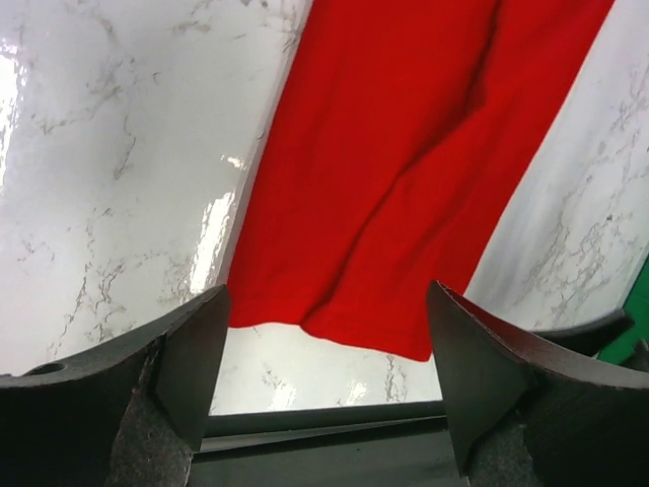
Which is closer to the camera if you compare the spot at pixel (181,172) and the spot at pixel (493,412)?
The spot at pixel (493,412)
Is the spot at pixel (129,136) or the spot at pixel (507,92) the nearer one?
The spot at pixel (129,136)
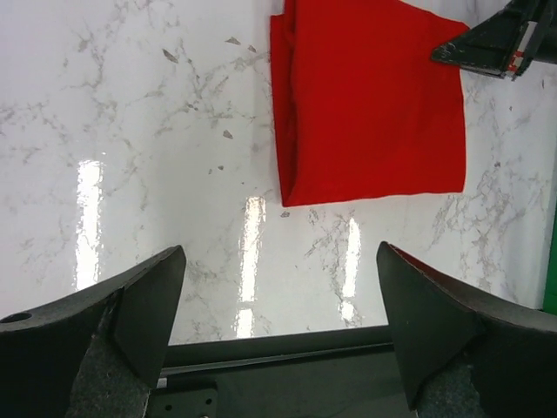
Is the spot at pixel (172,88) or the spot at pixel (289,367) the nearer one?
The spot at pixel (172,88)
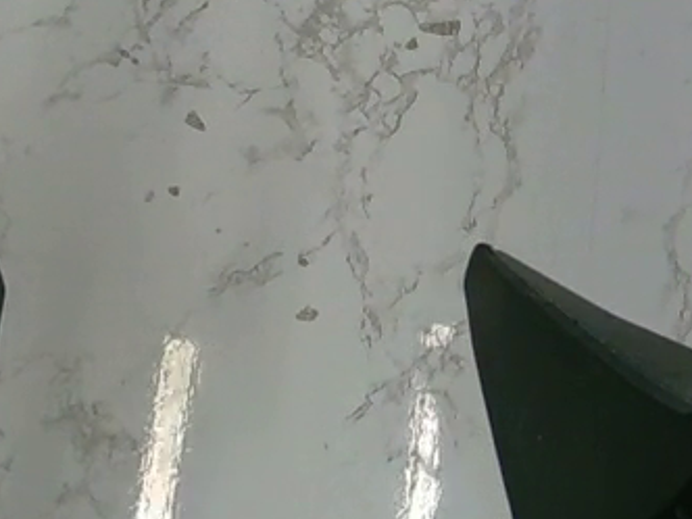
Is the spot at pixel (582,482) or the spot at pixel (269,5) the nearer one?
The spot at pixel (582,482)
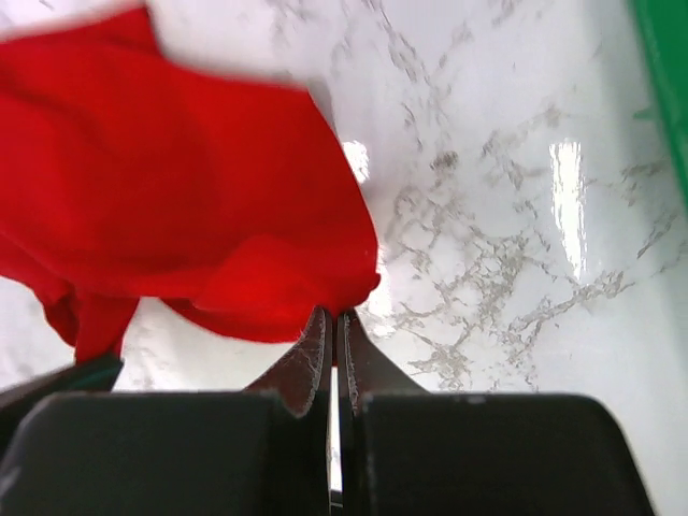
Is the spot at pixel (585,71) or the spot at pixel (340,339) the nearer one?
The spot at pixel (340,339)
